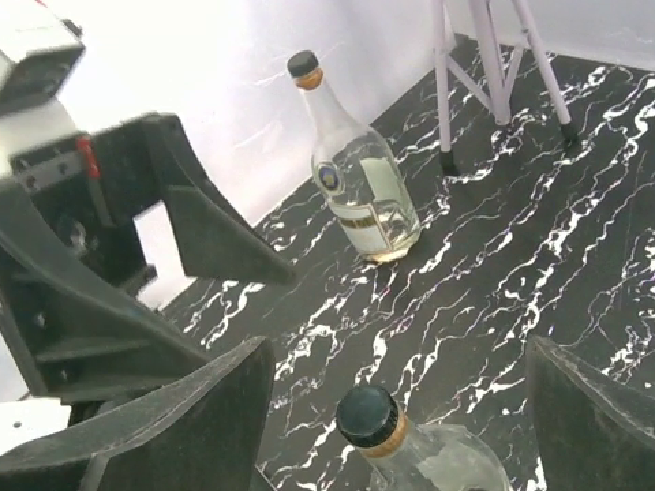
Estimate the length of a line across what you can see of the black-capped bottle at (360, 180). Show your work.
Actual span ~ 25.1 cm
Endpoints: (297, 55), (398, 256)
Apparent span = sqrt((398 - 297)**2 + (256 - 55)**2) = 225 px
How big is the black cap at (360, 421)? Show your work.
Actual span ~ 2.7 cm
Endpoints: (345, 437), (388, 394)
Apparent span = sqrt((388 - 345)**2 + (437 - 394)**2) = 61 px
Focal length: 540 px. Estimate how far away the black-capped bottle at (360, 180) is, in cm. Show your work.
Distance from the camera = focal length * actual span / apparent span = 540 * 25.1 / 225 = 60.2 cm
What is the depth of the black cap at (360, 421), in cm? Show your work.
Distance from the camera = focal length * actual span / apparent span = 540 * 2.7 / 61 = 23.9 cm
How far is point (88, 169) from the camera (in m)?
0.267
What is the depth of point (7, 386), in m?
0.699
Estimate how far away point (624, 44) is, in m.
0.733
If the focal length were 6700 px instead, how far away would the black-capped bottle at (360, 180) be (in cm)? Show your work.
Distance from the camera = focal length * actual span / apparent span = 6700 * 25.1 / 225 = 747.4 cm
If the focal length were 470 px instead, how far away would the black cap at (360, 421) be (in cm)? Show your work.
Distance from the camera = focal length * actual span / apparent span = 470 * 2.7 / 61 = 20.8 cm
